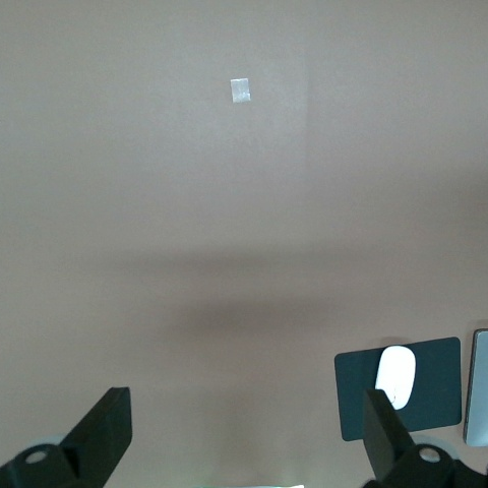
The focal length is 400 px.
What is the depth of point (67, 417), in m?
0.626
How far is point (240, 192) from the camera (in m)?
0.566
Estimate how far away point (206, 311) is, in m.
0.601
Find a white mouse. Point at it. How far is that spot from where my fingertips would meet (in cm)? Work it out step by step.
Where the fingertips would meet: pixel (247, 397), depth ~ 16.4 cm
White mouse: pixel (397, 368), depth ~ 62.2 cm
Forward = object depth - fingertip depth = 62.2 - 16.4 = 45.8 cm
Right of the fingertips ~ 20.7 cm
Down from the fingertips ~ 12.8 cm
Total distance = sqrt(forward**2 + right**2 + down**2) = sqrt(45.8**2 + 20.7**2 + 12.8**2) = 51.9 cm
